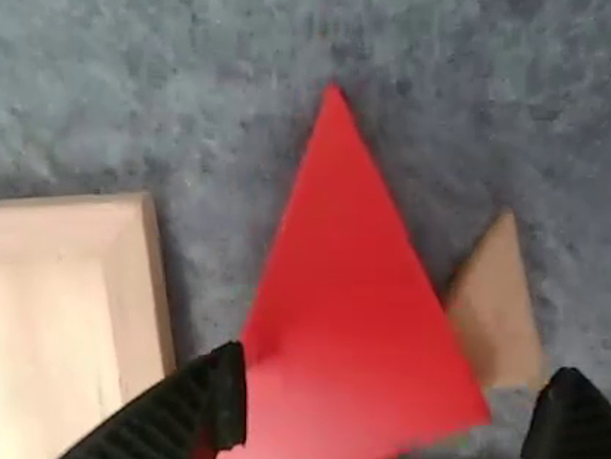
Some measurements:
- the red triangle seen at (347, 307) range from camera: 0.13 m.
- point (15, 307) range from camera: 0.14 m.
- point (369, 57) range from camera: 0.13 m.
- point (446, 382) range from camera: 0.13 m.
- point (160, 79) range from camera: 0.13 m.
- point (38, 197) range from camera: 0.14 m.
